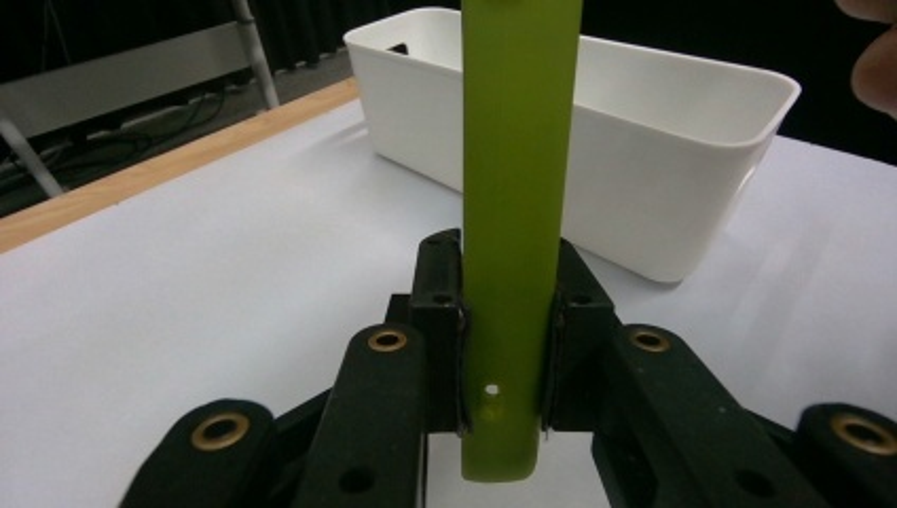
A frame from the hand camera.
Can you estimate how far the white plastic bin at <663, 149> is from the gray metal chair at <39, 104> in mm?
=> 1722 millimetres
